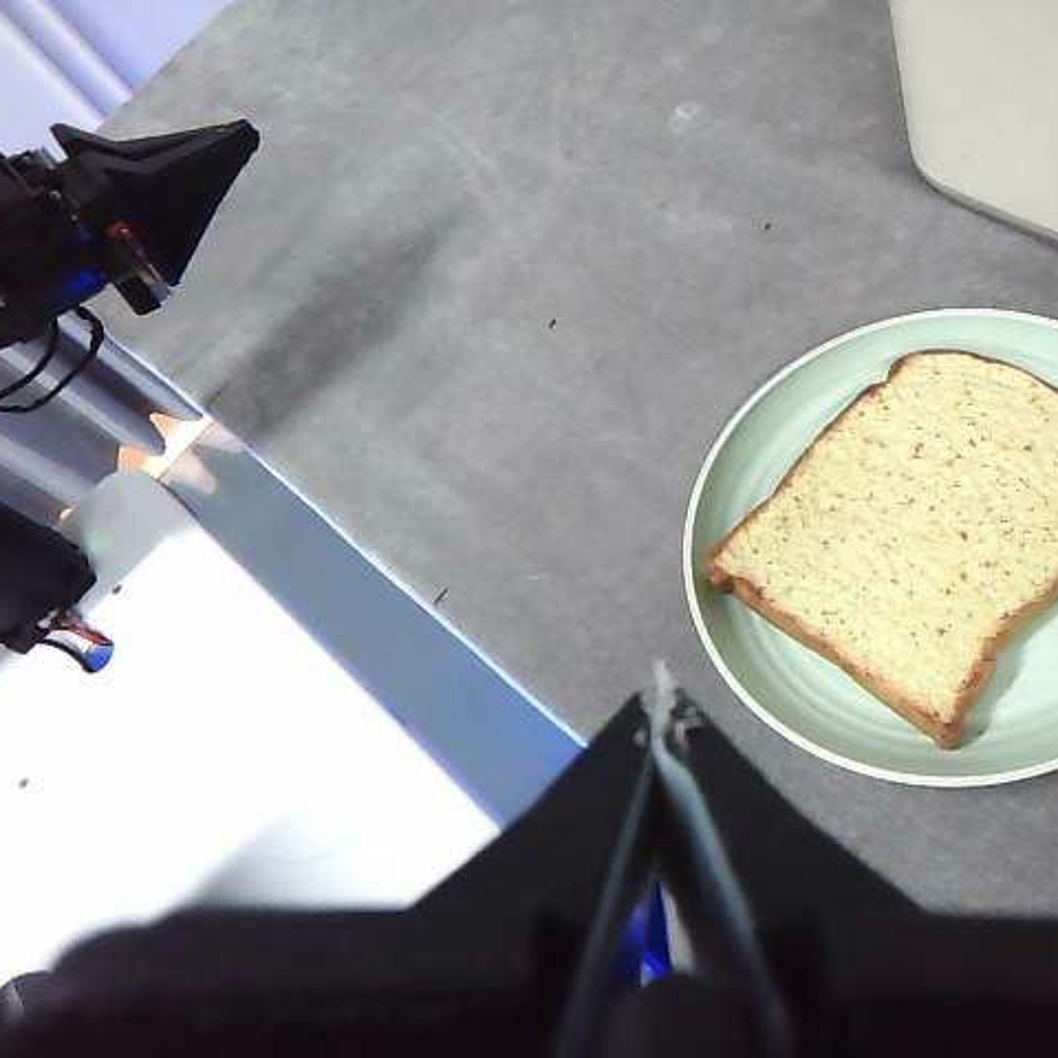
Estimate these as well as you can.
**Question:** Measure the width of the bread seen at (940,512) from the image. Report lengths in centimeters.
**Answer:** Maybe 11.0 cm.

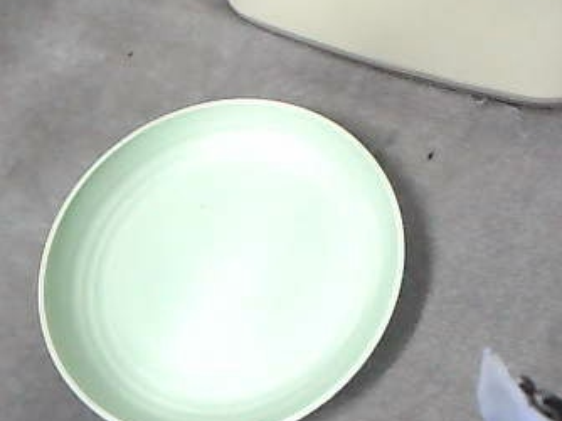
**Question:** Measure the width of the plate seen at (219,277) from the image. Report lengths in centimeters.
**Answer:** Maybe 19.7 cm.

